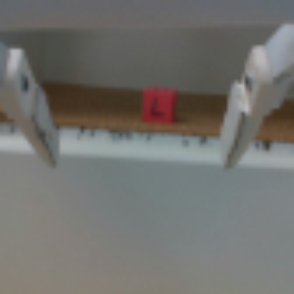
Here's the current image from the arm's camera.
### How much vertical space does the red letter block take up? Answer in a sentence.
Its top is 4.5 centimeters up.

